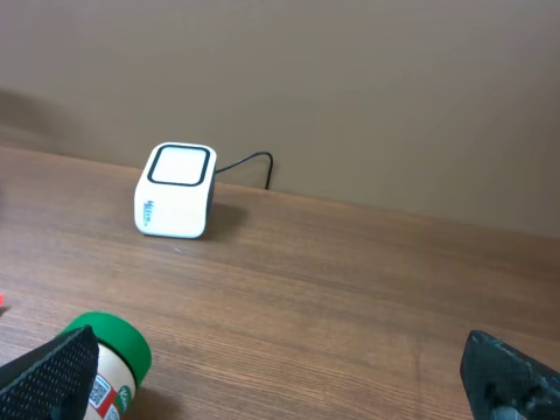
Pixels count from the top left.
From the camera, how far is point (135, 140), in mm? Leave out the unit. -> 654
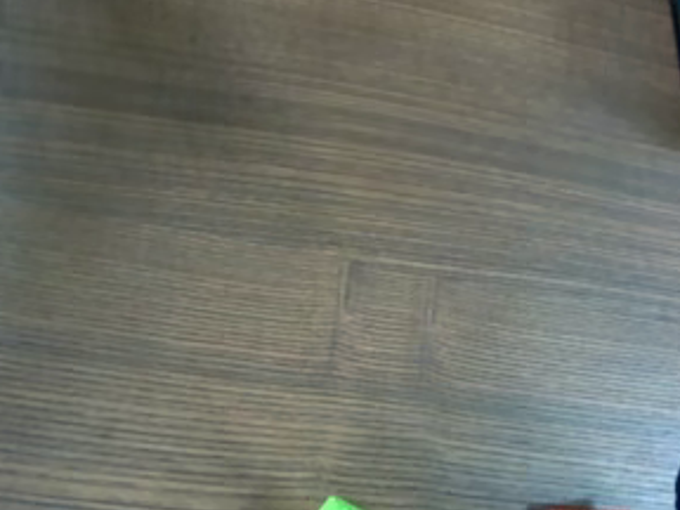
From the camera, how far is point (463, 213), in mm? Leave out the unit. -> 316
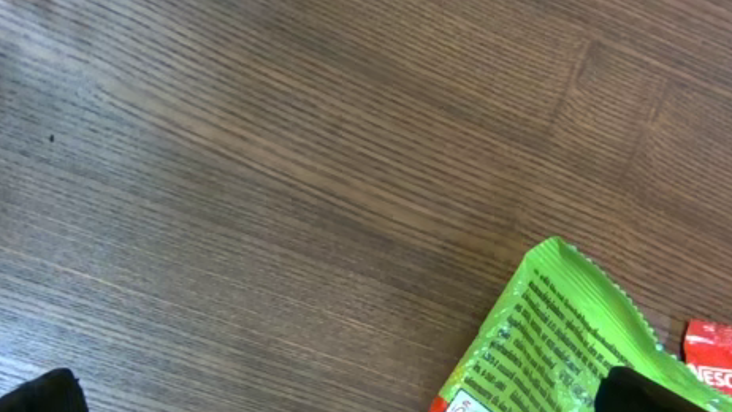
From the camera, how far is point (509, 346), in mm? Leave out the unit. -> 171
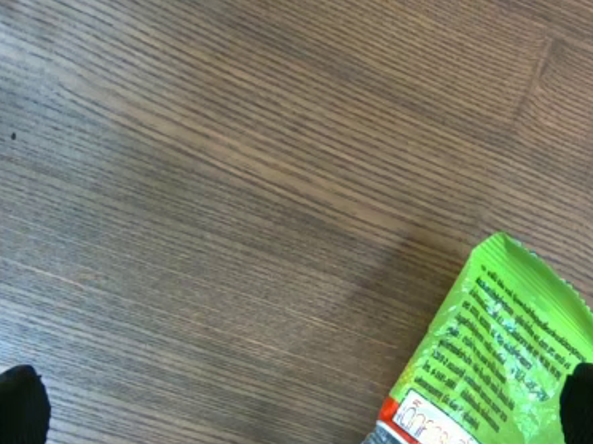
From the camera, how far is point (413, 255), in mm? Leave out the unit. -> 194
